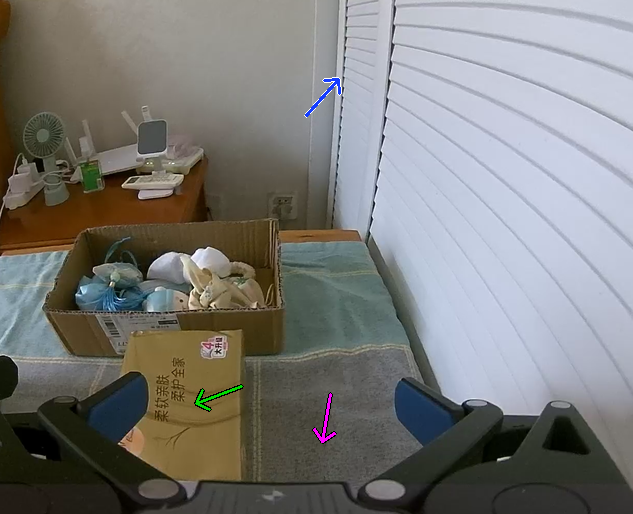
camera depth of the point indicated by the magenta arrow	11.0 inches
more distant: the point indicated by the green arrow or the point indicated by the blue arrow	The point indicated by the blue arrow
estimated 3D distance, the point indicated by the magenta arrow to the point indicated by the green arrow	4.2 inches
